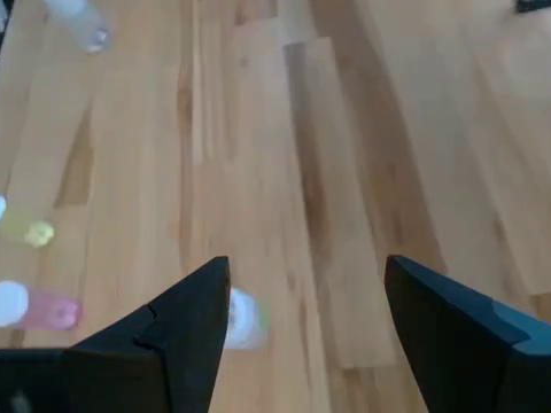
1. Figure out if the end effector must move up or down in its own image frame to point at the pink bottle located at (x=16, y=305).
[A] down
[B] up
A
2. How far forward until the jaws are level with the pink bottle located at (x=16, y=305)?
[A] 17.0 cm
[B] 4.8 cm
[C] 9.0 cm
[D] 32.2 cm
C
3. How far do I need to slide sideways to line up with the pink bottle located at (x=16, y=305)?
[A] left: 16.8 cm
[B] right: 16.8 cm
A
